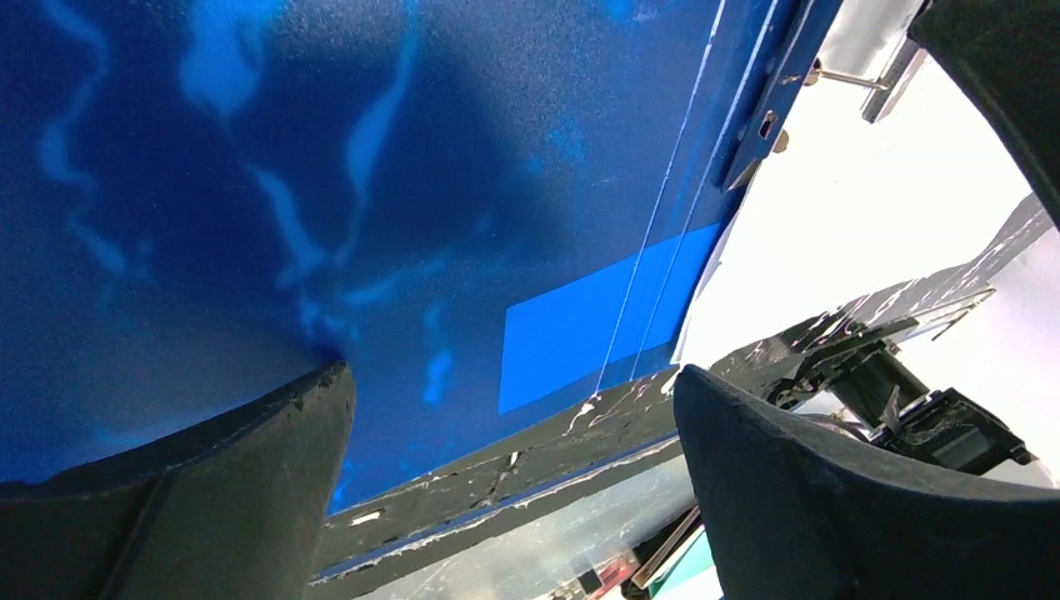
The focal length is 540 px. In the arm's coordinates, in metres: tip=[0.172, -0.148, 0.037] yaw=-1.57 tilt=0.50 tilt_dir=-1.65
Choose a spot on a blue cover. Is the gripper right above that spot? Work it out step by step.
Blue cover: at (395, 186)
Going straight down, the gripper lands at: (474, 310)
Error right in the image ≈ -0.015 m
Error up in the image ≈ 0.053 m
Image right, in the arm's axes = (cos(yaw), sin(yaw)) = (cos(-1.57), sin(-1.57)) = (0.001, -1.000)
Image up, in the arm's axes = (-sin(yaw), cos(yaw)) = (1.000, 0.001)
Move = error right · image right + error up · image up = -0.015 · (0.001, -1.000) + 0.053 · (1.000, 0.001) = (0.053, 0.015) m
Goal = tip + move = (0.172, -0.148) + (0.053, 0.015) = (0.225, -0.133) m
Distance to move = √(0.053² + 0.015²) = 0.055 m
Lined up (within 0.02 m)? 0.055 ≥ 0.02, so no
